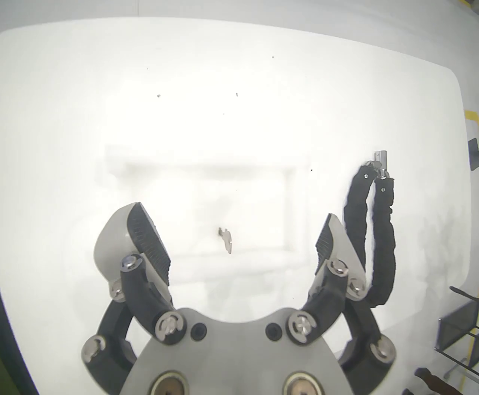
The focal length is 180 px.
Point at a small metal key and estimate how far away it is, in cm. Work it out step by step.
Position in the image: (227, 241)
Endpoints: (220, 227), (231, 248)
Apparent size = √((231 − 220)² + (248 − 227)²) = 24 px
Physical size ≈ 3.3 cm
Depth = focal length × physical size / apparent size = 180 × 3.3 / 24 = 24.8 cm
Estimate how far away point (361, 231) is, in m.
0.309
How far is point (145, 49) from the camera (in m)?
0.233
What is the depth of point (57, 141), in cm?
21.0
